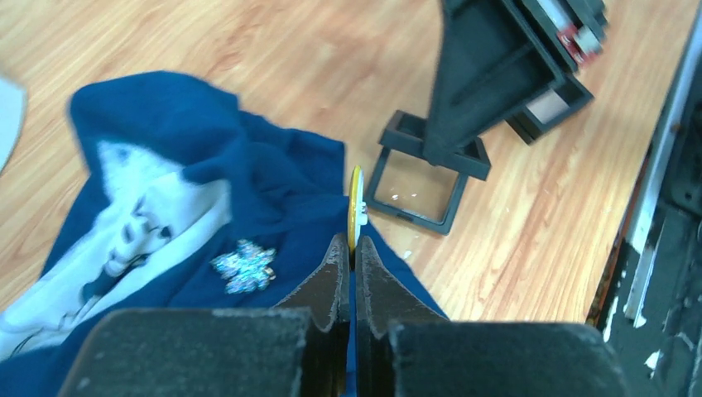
- Which object has the greater depth, pixel (320, 30) or pixel (271, 192)?
[A] pixel (320, 30) [B] pixel (271, 192)
- [A]
- How much distance separates the camera from pixel (606, 275)?
[A] 10.9in [B] 5.4in
- [A]
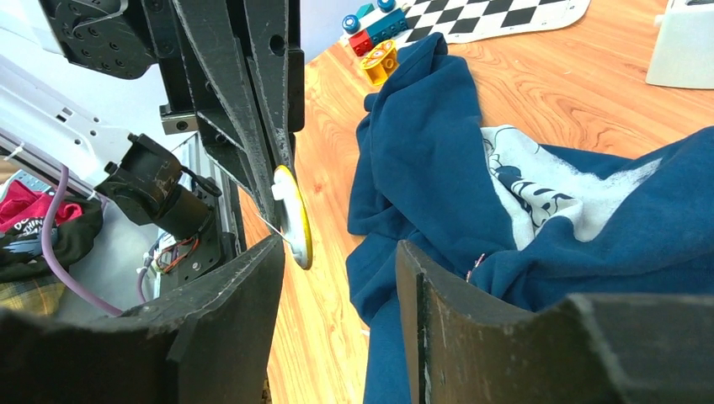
- Which object has the greater depth, pixel (326, 296) or pixel (424, 56)?
[A] pixel (424, 56) [B] pixel (326, 296)
- [A]
- How much distance separates the camera from pixel (499, 23)?
[A] 27.8in [B] 41.2in [C] 12.7in [D] 18.8in
- [D]
